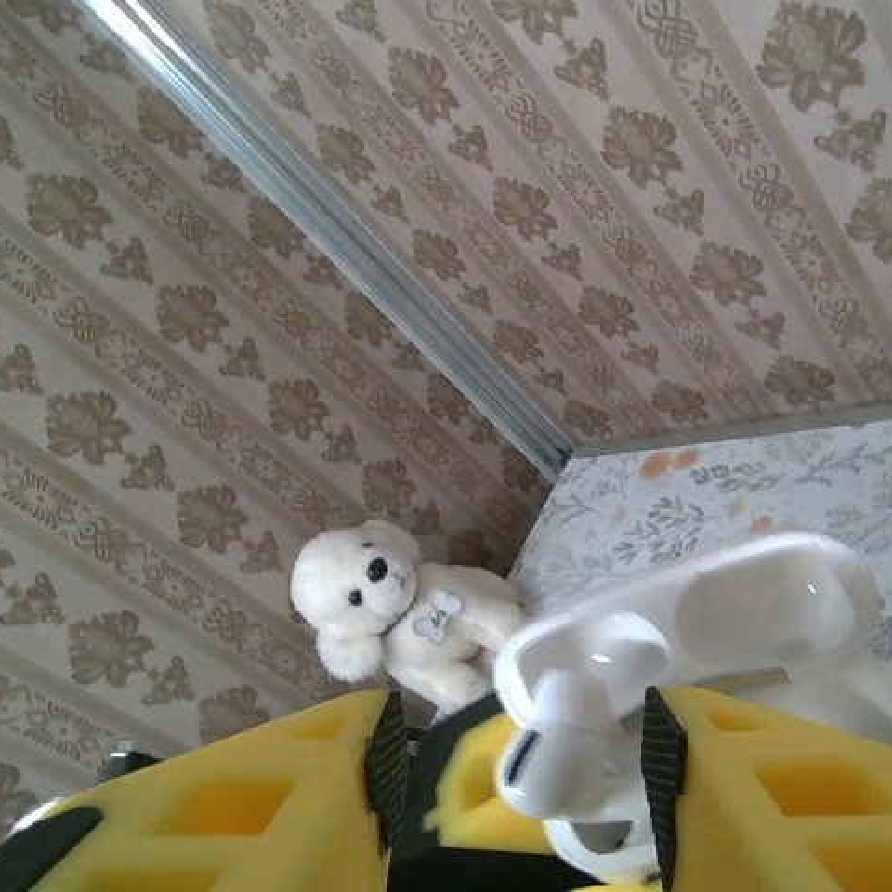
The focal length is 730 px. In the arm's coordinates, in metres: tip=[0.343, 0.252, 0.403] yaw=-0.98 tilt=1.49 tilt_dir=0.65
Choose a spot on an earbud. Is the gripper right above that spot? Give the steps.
Earbud: at (567, 746)
Going straight down, the gripper lands: below the picture
Offset right in the picture ≈ -0.004 m
Offset up in the picture ≈ 0.008 m
Picture right, in the arm's axes = (cos(yaw), sin(yaw)) = (cos(-0.98), sin(-0.98)) = (0.557, -0.830)
Picture up, in the arm's axes = (-sin(yaw), cos(yaw)) = (0.830, 0.557)
Move = offset right × picture right + offset up × picture up = -0.004 × (0.557, -0.830) + 0.008 × (0.830, 0.557) = (0.004, 0.008) m
Goal = tip + move = (0.343, 0.252) + (0.004, 0.008) = (0.347, 0.260) m
Distance to move = √(0.004² + 0.008²) = 0.009 m
Lined up (within 0.02 m)? 0.009 < 0.02, so yes
